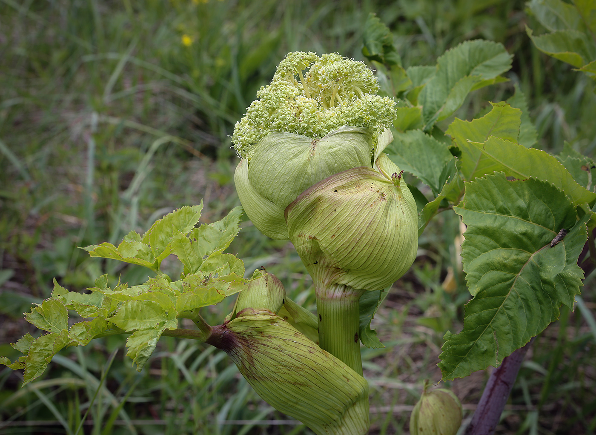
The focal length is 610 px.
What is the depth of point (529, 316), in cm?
35.3
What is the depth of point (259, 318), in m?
0.35
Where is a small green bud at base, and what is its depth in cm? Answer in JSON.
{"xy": [261, 293], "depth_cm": 36.7}
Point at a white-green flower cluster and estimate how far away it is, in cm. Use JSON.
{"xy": [314, 100], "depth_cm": 36.8}
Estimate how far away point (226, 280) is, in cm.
33.5
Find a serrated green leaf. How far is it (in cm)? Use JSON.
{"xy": [512, 267], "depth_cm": 36.0}
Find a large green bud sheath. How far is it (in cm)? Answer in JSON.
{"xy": [356, 227], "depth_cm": 33.6}
